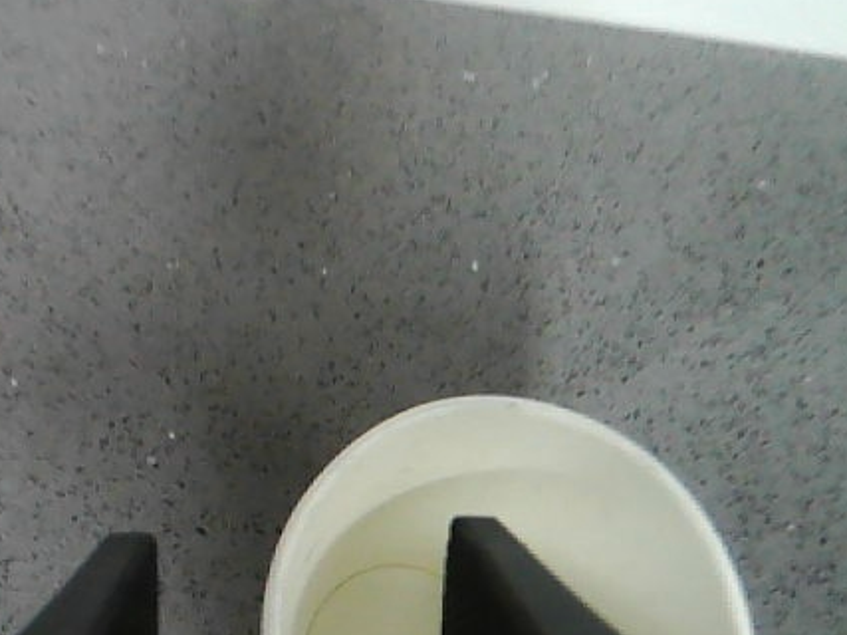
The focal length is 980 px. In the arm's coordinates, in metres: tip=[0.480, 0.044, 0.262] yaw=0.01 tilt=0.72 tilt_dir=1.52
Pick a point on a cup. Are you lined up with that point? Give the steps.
Cup: pixel (578, 505)
Spot straight below the gripper: (270, 617)
Offset right in the image ≈ 0.064 m
Offset up in the image ≈ 0.025 m
Image right, in the arm's axes = (cos(yaw), sin(yaw)) = (cos(0.01), sin(0.01)) = (1.000, 0.010)
Image up, in the arm's axes = (-sin(yaw), cos(yaw)) = (-0.010, 1.000)
Move = offset right * image right + offset up * image up = 0.064 * (1.000, 0.010) + 0.025 * (-0.010, 1.000) = (0.064, 0.026) m
Target = tip + move = (0.480, 0.044) + (0.064, 0.026) = (0.544, 0.070) m
Distance to move = sqrt(0.064^2 + 0.026^2) = 0.069 m
Lined up (within 0.02 m)? 0.069 >= 0.02, so no
